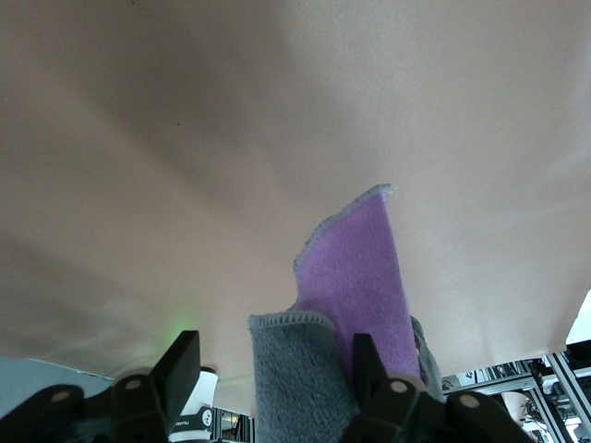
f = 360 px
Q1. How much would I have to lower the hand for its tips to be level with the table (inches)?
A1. Approx. 10.0 inches.

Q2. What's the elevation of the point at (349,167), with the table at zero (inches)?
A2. Approx. 0.0 inches.

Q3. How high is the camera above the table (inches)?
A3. Approx. 12.2 inches.

